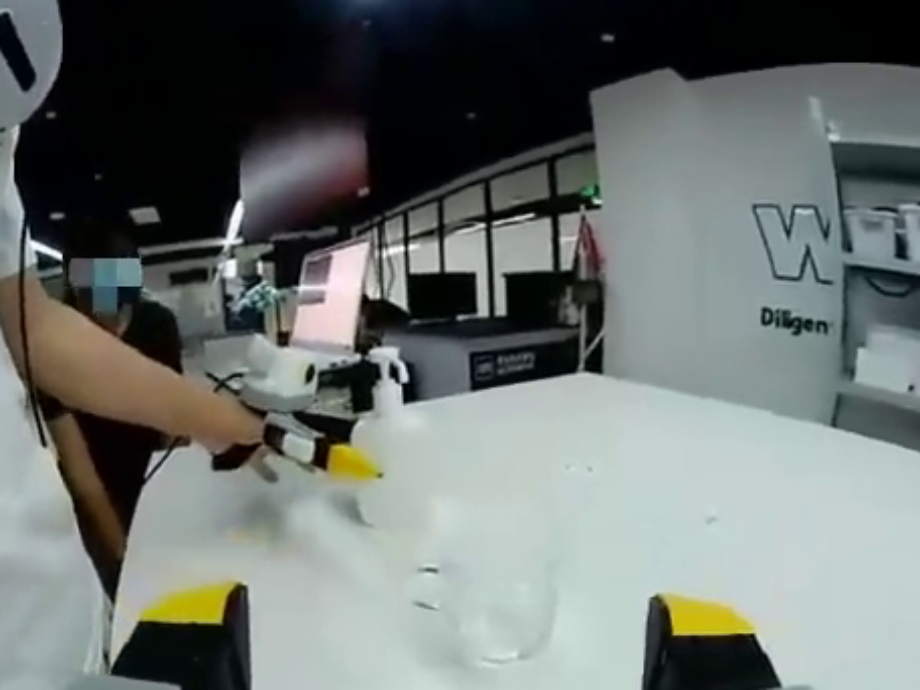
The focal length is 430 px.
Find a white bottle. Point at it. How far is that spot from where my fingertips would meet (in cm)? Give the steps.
Where the fingertips would meet: pixel (473, 572), depth ≈ 12.8 cm
White bottle: pixel (388, 434), depth ≈ 43.9 cm
Ahead = object depth - fingertip depth = 43.9 - 12.8 = 31.1 cm
Right of the fingertips ≈ -6.2 cm
Down from the fingertips ≈ -1.7 cm
Straight-line distance = √(ahead² + right² + down²) = √(31.1² + (-6.2)² + (-1.7)²) = 31.8 cm
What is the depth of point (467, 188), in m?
4.42
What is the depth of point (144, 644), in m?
0.07
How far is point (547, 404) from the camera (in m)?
0.96
